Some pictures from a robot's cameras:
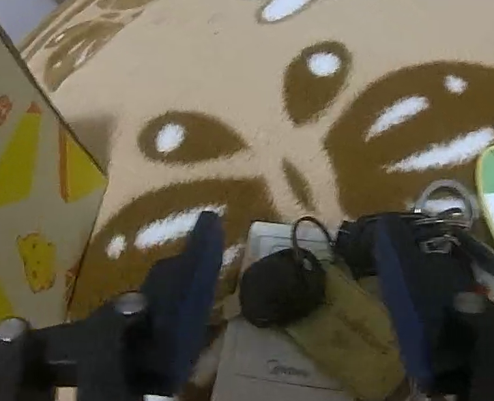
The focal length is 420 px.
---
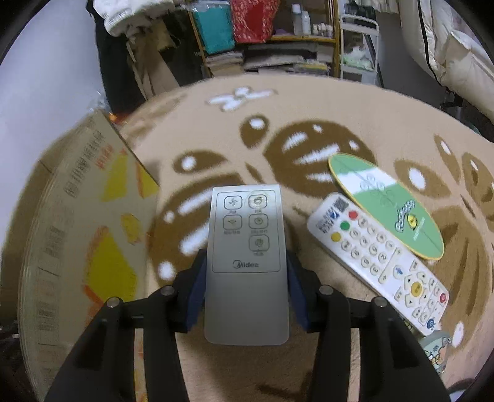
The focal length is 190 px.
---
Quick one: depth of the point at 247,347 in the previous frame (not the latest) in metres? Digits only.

0.144

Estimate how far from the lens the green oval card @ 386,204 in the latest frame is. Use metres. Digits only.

0.131

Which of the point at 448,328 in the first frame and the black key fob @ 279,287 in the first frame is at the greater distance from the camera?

black key fob @ 279,287 in the first frame

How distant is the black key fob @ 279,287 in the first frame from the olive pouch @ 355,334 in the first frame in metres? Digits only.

0.030

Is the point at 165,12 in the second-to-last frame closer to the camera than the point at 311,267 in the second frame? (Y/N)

N

